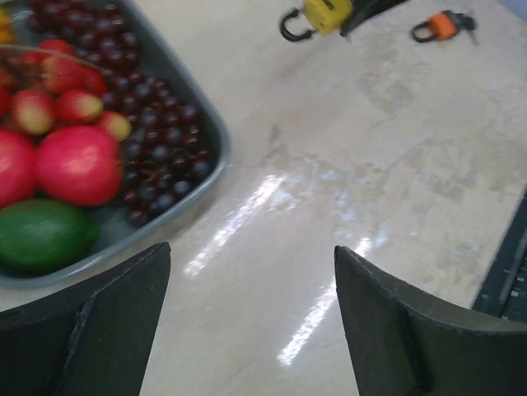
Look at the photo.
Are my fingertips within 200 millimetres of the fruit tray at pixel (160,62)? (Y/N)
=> N
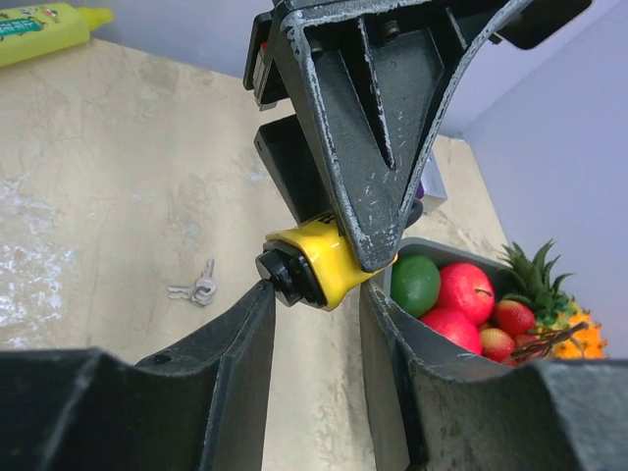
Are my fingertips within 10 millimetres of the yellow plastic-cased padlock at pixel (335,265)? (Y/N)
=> N
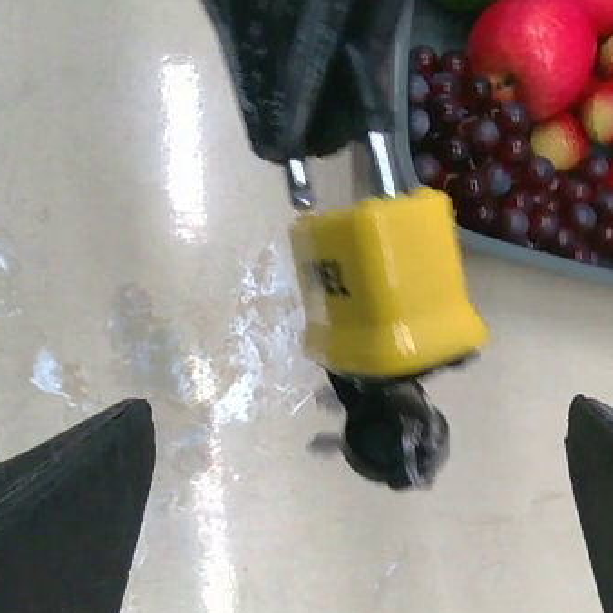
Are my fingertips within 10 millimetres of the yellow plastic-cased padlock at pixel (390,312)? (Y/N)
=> N
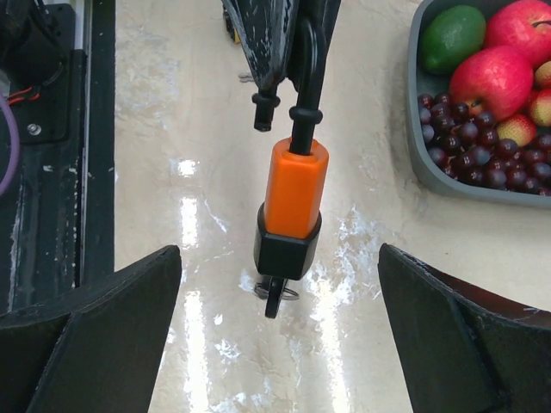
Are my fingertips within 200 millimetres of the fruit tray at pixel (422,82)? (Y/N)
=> N
